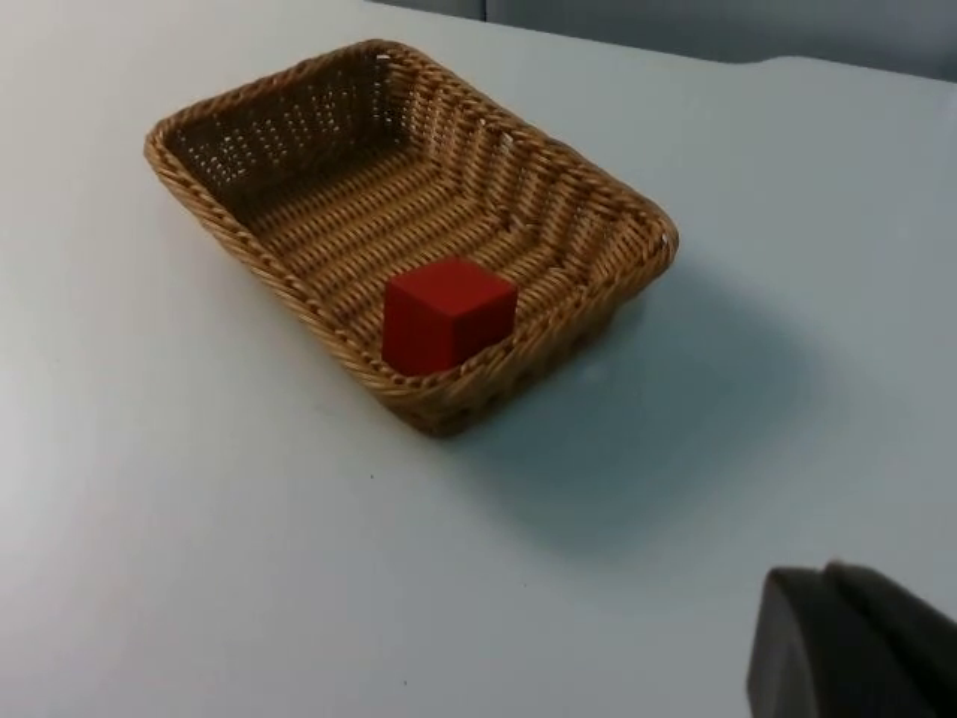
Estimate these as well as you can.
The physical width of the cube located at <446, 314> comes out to 74 millimetres.
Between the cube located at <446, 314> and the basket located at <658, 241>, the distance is 131 millimetres.
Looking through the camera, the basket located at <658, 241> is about 489 millimetres away.
